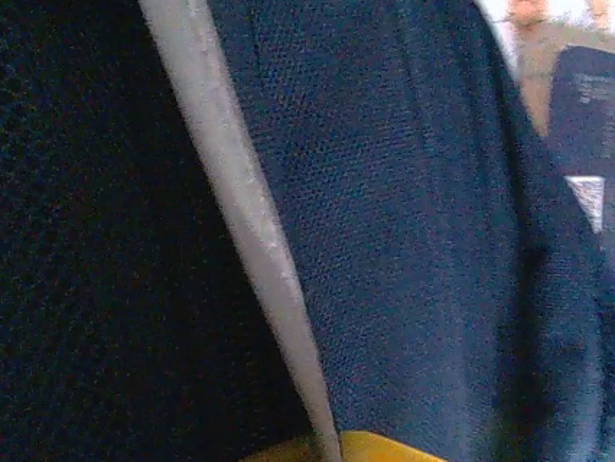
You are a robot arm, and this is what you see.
Tell me the distance between the camera and the surface at (549, 87). (in mm)
=> 211 mm
Give me the range from the camera to the surface at (520, 29). (in mm)
=> 221 mm
Would you say the surface at (529, 210) lies more than 300 mm from where the camera is?
=> no
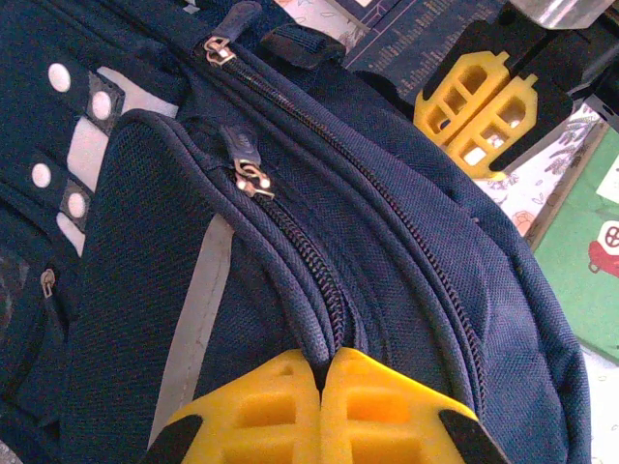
Tell me the distance between the camera and the surface at (408, 39). (in mm)
=> 289 mm
Give me the range from the camera to the surface at (439, 130). (in mm)
=> 176 mm
Would you say the surface at (134, 267) lies more than 200 mm from where the camera is?
=> no
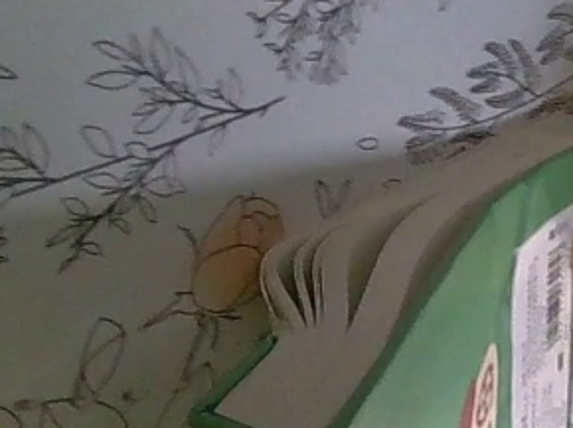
Tell me the distance between the camera and the surface at (366, 66). (in mm)
=> 129 mm
Give me the range from the camera to the surface at (87, 283). (in mm)
=> 101 mm
Would you say the surface at (78, 32) lies more than 150 mm from where the camera is?
=> no
